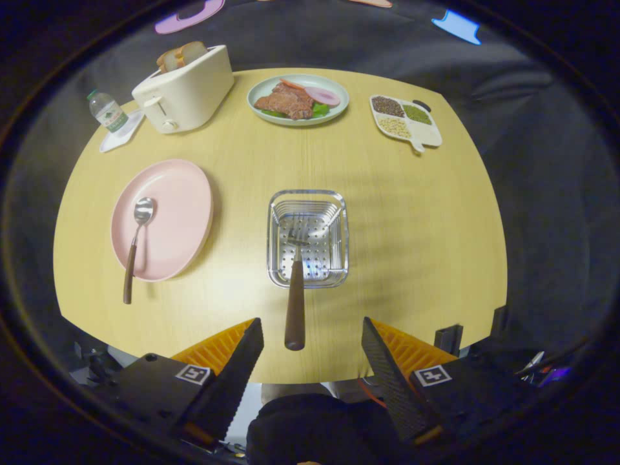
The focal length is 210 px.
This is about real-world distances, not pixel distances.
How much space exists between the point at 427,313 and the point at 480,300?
0.132 metres

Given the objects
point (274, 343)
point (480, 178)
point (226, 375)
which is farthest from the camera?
point (480, 178)

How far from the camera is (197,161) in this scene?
1.081 ft

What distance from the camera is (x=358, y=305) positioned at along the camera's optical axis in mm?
287

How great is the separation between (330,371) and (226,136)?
49.8cm

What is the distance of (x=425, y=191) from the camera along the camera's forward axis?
342mm

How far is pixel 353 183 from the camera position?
339mm

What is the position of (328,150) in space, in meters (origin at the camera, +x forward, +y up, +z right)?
(0.353, 0.170, 0.031)

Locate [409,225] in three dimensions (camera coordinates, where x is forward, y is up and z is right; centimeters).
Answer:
(32.3, 1.5, 16.4)

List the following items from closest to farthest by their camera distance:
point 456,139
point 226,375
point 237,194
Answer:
1. point 226,375
2. point 237,194
3. point 456,139

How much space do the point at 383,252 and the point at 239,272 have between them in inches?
8.65

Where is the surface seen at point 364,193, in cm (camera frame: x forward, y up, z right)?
(33.5, 7.5, 8.9)

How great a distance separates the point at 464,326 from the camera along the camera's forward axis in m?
0.270

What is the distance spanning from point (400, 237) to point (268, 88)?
45.7 cm

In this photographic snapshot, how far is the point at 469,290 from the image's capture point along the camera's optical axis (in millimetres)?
290

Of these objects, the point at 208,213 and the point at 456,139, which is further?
the point at 456,139

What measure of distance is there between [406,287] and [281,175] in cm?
28.8

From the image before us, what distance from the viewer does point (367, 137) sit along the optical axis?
366 mm

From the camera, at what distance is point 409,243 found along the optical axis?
1.031 ft

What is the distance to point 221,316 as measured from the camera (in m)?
0.275

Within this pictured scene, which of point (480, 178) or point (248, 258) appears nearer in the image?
point (248, 258)

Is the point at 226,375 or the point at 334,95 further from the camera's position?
the point at 334,95

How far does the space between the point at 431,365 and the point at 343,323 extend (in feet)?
0.743
